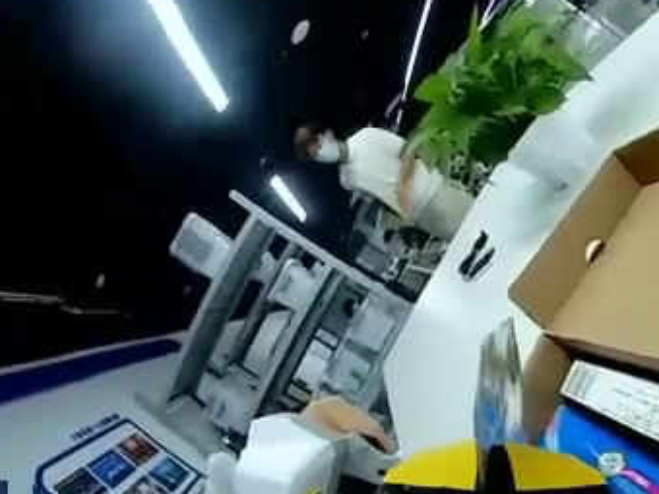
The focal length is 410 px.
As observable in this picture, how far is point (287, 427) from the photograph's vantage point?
0.249 metres

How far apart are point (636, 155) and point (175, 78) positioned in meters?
2.751

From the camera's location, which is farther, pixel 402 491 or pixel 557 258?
pixel 557 258

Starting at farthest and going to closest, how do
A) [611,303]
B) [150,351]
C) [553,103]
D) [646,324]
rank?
[150,351] > [553,103] > [611,303] > [646,324]

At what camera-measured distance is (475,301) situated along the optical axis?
2.720 ft

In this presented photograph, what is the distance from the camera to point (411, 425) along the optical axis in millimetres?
776

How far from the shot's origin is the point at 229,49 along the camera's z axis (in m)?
2.661

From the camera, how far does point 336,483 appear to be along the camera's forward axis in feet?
0.794

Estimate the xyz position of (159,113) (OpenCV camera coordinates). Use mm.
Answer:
(-1221, -865, 2516)

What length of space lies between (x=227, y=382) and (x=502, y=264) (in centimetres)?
219.9

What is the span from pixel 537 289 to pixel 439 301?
1031 millimetres

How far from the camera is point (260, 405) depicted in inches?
94.00

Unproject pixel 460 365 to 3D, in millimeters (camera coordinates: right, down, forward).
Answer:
(231, 218, 698)

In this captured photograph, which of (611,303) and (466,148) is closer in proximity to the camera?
(611,303)

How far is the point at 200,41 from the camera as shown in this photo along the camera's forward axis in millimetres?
2202

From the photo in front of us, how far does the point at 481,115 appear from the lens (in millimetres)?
625

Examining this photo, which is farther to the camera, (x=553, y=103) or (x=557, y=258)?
(x=553, y=103)

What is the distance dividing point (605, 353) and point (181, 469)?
2240mm

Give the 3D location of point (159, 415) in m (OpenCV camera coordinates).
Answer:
(-1.135, 0.974, 2.237)

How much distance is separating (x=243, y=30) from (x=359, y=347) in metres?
2.308

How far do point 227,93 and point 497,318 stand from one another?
265.9cm

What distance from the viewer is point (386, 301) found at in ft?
8.049

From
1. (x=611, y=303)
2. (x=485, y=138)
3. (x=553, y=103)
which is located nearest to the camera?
(x=611, y=303)
